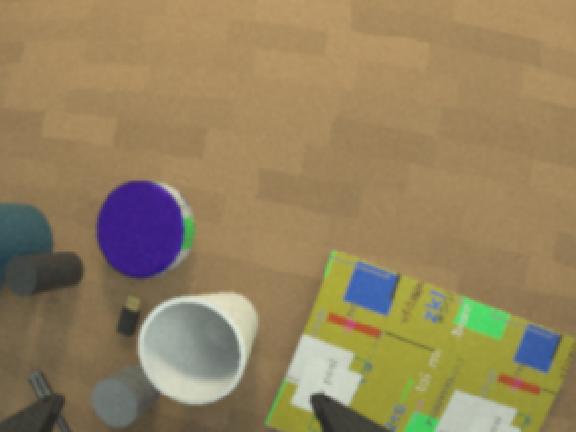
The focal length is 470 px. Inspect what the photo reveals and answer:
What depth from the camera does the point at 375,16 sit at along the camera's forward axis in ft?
1.274

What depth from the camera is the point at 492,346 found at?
35.9cm

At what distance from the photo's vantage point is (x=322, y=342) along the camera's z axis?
0.377m

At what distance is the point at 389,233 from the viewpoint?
1.261 ft

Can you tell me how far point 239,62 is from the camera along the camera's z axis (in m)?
0.404

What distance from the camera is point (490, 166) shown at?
374 mm

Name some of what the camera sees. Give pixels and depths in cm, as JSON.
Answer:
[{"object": "USB stick", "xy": [129, 316], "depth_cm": 40.1}, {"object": "book", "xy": [427, 373], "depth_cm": 36.5}, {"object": "cup", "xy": [198, 346], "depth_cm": 37.6}, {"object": "screwdriver", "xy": [44, 389], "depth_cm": 40.8}, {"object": "can", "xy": [144, 229], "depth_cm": 37.5}, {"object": "cylinder", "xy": [123, 395], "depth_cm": 35.9}]

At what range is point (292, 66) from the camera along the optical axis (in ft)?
1.304
